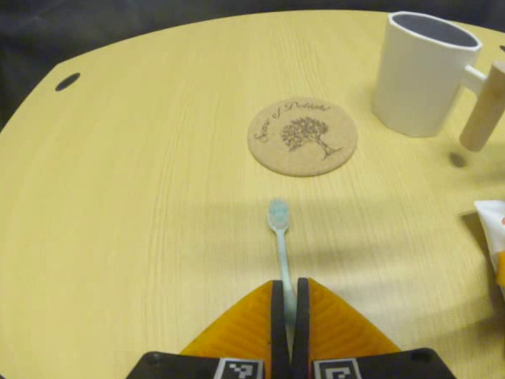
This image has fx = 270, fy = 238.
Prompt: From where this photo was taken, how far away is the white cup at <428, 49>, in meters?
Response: Around 0.162 m.

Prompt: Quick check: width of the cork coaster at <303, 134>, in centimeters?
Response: Roughly 9.7 cm.

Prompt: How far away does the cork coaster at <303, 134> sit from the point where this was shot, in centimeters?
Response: Around 23.6 cm.

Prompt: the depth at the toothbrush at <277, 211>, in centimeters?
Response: That's 18.9 cm.

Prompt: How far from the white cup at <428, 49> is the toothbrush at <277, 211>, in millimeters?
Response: It's about 175 mm.

